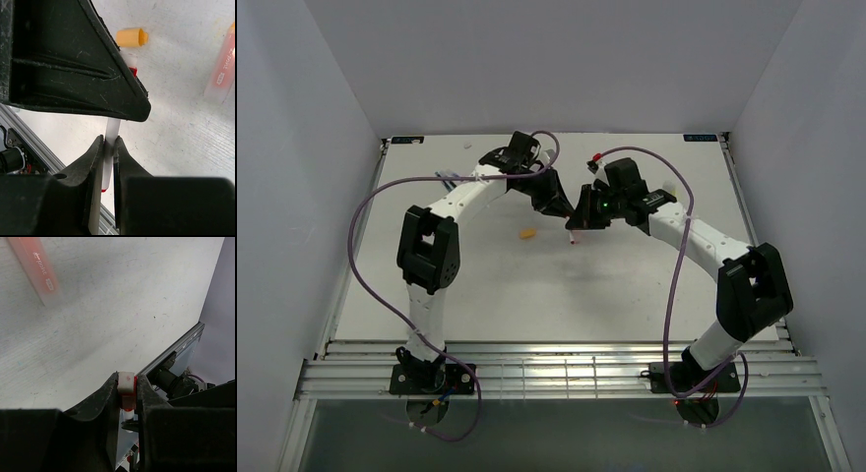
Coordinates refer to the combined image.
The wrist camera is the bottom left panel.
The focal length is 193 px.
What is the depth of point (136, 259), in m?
0.286
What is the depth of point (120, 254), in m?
0.258
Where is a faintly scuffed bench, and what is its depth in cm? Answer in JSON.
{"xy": [130, 310], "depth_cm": 34.2}
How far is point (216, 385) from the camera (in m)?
0.864
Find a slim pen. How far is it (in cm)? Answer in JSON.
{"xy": [126, 380], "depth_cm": 12.7}
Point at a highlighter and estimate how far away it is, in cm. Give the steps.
Location: (33, 266)
Edges: (26, 273), (49, 261)
Size in pixels = √((49 − 26)² + (273 − 261)²) = 26 px
Real size ≈ 2.5 cm
Distance from the camera = focal length × real size ÷ size in pixels = 193 × 2.5 ÷ 26 = 18.6 cm
